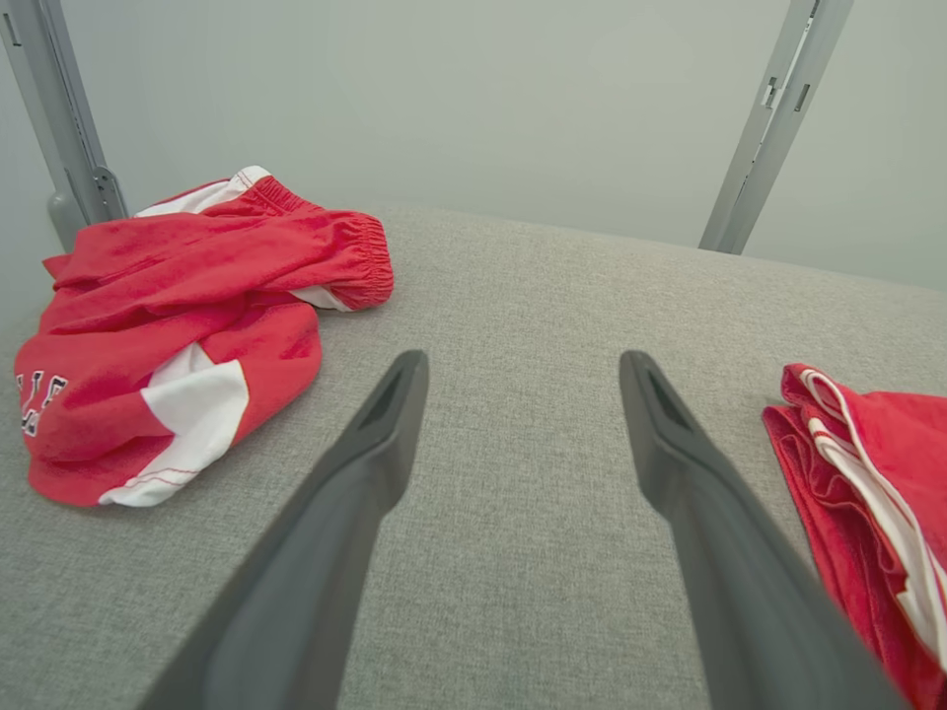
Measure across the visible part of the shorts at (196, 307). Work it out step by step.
True span ≈ 18.0 cm
Opposite edges: (25, 444), (322, 208)
Span in pixels = √((322 − 25)² + (444 − 208)²) = 379 px
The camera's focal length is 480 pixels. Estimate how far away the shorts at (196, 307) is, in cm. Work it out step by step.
Depth = focal length × true span ÷ span in pixels = 480 × 18.0 ÷ 379 = 22.8 cm
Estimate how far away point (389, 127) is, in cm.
69.9
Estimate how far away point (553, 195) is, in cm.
73.8
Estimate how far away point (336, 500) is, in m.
0.069
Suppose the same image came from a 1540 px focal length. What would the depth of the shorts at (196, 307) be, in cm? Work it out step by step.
Depth = focal length × true span ÷ span in pixels = 1540 × 18.0 ÷ 379 = 73.1 cm
